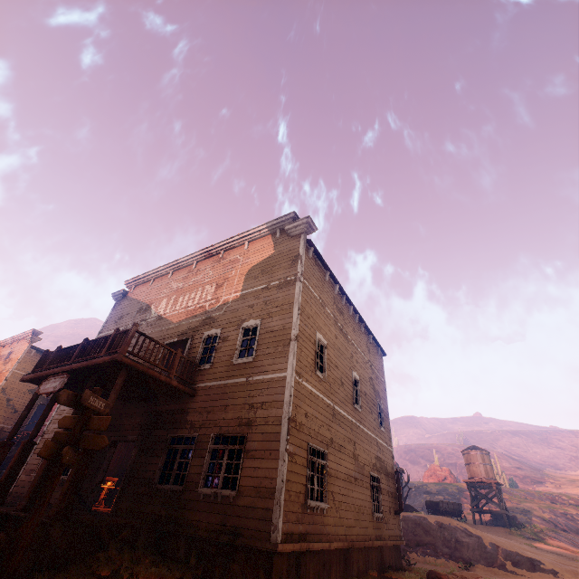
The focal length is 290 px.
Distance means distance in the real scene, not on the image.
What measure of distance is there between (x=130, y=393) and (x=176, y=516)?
4.94 meters

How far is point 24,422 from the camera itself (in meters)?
24.4

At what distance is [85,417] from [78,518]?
11.4 ft

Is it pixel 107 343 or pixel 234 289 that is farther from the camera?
pixel 234 289

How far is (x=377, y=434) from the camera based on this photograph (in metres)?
15.1

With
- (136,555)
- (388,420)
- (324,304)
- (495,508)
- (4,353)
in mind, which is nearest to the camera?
(136,555)

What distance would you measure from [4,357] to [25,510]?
28.6 m

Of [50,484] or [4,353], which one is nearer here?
[50,484]

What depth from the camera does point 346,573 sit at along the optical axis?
30.2 ft

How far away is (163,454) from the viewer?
9656 millimetres

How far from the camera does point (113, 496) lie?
53.2ft

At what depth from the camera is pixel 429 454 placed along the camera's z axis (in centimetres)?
7306

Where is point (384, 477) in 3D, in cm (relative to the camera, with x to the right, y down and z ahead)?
(478, 939, 1448)

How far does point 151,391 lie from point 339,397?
7.46 m

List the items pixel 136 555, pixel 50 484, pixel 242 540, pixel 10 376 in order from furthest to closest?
pixel 10 376 → pixel 136 555 → pixel 242 540 → pixel 50 484

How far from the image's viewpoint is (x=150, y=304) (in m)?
16.5

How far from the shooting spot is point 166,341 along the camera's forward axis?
1327cm

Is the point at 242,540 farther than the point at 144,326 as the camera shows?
No

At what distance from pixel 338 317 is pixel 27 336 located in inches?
1148

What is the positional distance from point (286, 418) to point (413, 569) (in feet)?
38.3

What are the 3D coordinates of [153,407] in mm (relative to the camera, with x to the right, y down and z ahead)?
(-5324, 4617, 11320)

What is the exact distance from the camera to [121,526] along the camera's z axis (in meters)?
7.77

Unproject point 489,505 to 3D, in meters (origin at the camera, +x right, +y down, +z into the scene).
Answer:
(25.48, 27.44, 36.81)
